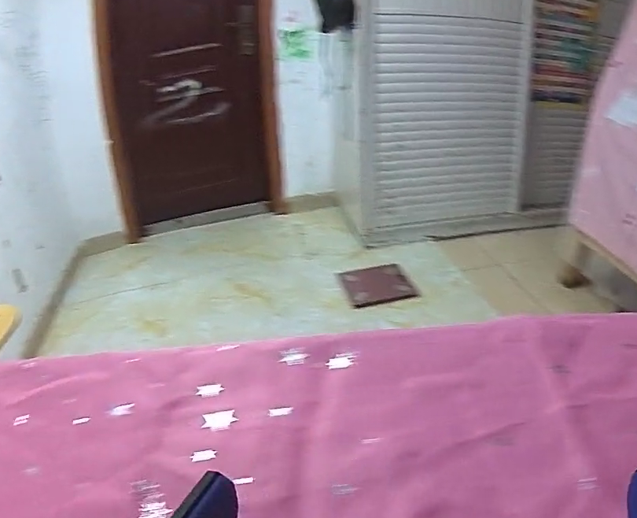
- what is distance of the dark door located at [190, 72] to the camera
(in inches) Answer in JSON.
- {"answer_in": 90.4}
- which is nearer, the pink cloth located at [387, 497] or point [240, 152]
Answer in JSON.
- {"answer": "pink cloth located at [387, 497]"}
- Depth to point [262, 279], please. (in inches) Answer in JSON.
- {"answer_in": 78.5}
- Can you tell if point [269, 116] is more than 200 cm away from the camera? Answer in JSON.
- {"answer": true}
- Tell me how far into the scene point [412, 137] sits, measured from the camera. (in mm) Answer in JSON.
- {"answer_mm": 1952}
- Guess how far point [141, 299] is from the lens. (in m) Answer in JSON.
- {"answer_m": 1.973}
